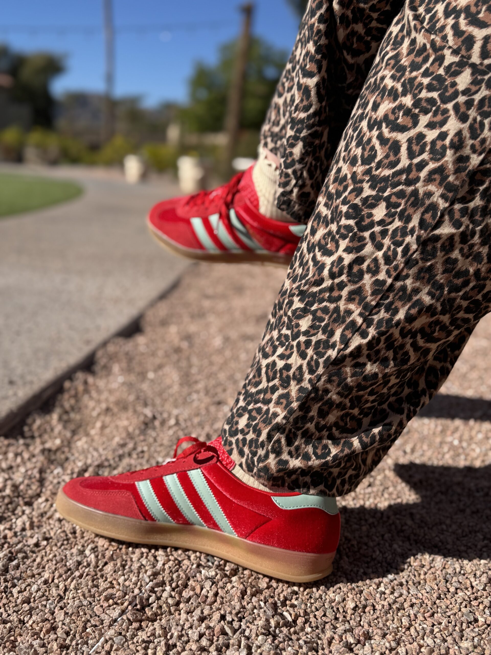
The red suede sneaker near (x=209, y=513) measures 0.11 metres across.
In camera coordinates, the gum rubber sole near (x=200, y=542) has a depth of 0.73 metres.
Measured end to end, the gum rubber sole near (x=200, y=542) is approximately 0.26 metres.
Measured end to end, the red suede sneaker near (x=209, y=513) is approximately 0.26 metres.
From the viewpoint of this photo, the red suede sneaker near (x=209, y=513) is 0.71 metres away.
